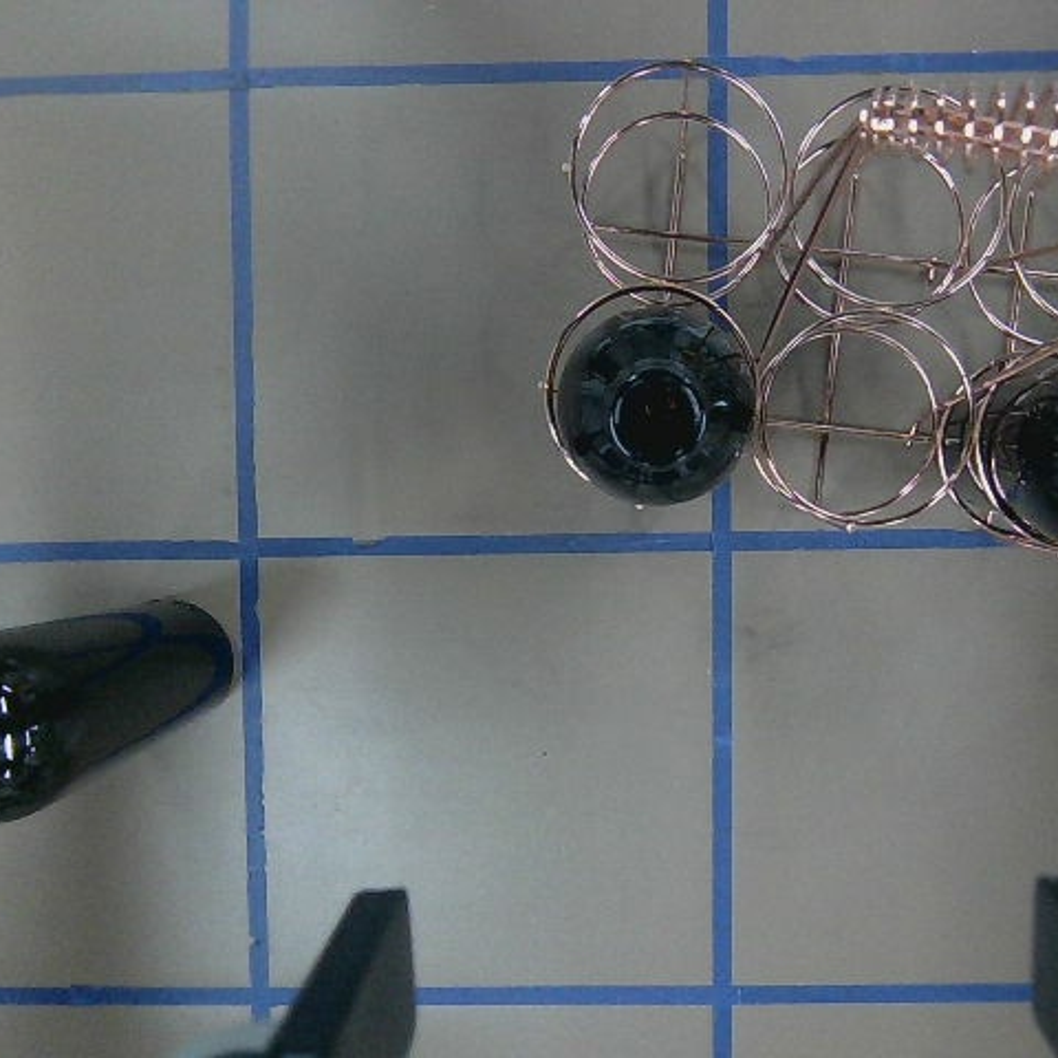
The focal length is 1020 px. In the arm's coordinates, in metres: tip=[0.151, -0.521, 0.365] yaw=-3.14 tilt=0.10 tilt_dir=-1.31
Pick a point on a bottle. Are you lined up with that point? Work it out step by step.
Bottle: at (34, 704)
Spot straight below the gripper: (684, 644)
Gap right in the picture ≈ -0.240 m
Gap up in the picture ≈ -0.002 m
Picture right, in the arm's axes = (cos(yaw), sin(yaw)) = (cos(-3.14), sin(-3.14)) = (-1.000, -0.002)
Picture up, in the arm's axes = (-sin(yaw), cos(yaw)) = (0.002, -1.000)
Move = gap right × picture right + gap up × picture up = -0.240 × (-1.000, -0.002) + (-0.002) × (0.002, -1.000) = (0.240, 0.002) m
New position = tip + move = (0.151, -0.521) + (0.240, 0.002) = (0.391, -0.519) m
Distance to move = √(0.240² + 0.002²) = 0.240 m
Lined up (within 0.02 m)? 0.240 ≥ 0.02, so no
